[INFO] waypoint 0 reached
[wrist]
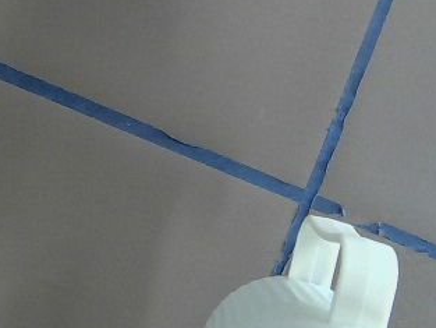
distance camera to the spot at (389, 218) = 47cm.
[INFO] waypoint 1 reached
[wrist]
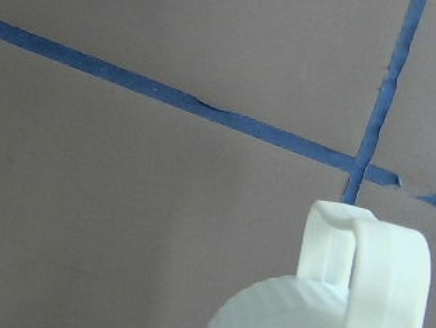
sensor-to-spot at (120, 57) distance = 37cm.
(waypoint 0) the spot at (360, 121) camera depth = 46cm.
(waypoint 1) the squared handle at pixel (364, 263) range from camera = 18cm.
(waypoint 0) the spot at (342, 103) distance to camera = 46cm.
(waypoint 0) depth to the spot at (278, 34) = 44cm.
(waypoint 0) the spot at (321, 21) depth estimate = 45cm.
